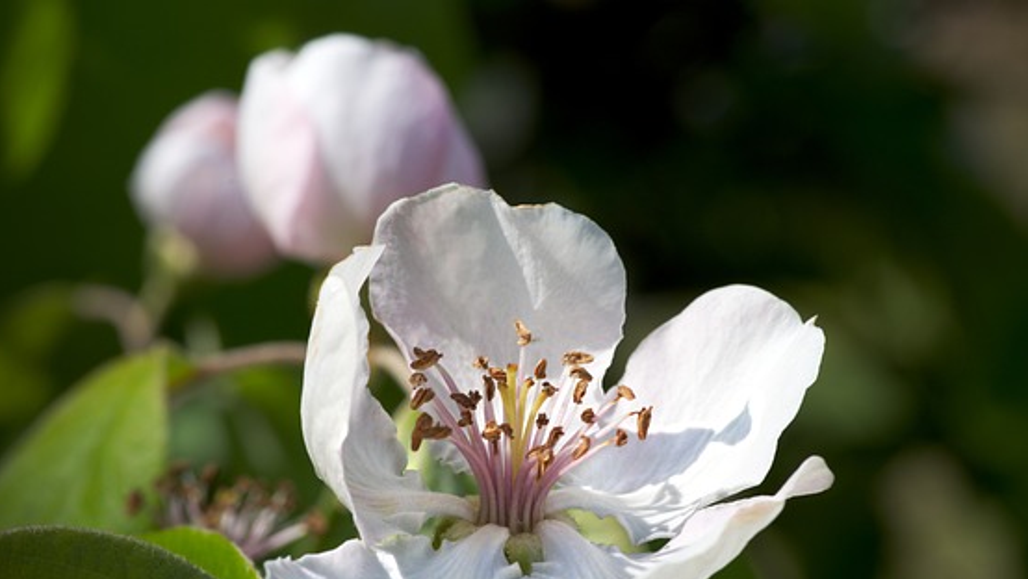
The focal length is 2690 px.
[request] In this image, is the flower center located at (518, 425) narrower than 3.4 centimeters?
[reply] yes
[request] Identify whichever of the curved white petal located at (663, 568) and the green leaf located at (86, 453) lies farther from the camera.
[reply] the green leaf
